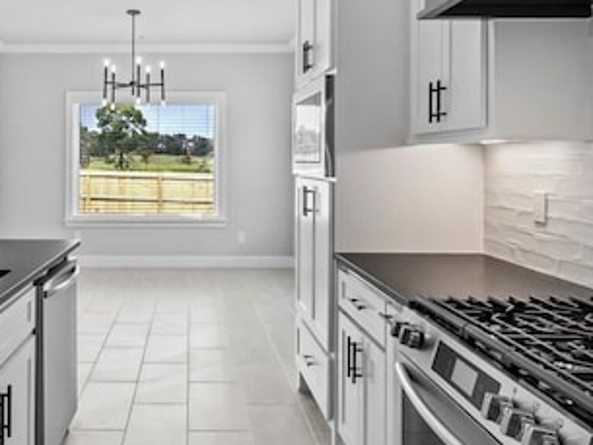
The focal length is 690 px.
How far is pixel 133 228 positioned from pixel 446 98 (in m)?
6.24

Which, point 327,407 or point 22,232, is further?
point 22,232

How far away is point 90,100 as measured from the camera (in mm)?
8249

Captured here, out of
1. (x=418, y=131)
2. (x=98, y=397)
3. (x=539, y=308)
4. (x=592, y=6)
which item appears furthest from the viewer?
(x=98, y=397)

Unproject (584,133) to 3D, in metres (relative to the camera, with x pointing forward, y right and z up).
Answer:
(2.41, 0.91, 0.29)

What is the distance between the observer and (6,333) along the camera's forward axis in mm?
2002

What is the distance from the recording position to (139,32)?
748cm

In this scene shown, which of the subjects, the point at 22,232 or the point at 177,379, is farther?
the point at 22,232

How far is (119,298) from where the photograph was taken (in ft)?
21.0

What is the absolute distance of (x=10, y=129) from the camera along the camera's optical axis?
809 cm

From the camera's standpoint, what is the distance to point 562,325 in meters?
1.73

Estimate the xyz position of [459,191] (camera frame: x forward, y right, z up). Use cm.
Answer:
(318, 69, 14)

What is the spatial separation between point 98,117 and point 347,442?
645 cm

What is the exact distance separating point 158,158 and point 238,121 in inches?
43.1

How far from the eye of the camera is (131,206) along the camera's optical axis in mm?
8463

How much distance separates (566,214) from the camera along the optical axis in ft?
8.43

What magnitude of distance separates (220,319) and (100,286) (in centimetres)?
188

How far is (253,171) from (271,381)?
470 centimetres

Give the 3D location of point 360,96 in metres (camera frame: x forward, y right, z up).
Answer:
(3.12, 0.27, 0.56)

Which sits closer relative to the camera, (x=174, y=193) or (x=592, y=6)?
(x=592, y=6)

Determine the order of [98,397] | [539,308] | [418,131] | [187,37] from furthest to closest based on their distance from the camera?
[187,37]
[98,397]
[418,131]
[539,308]

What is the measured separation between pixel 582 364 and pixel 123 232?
746cm

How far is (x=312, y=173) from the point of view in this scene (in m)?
3.48
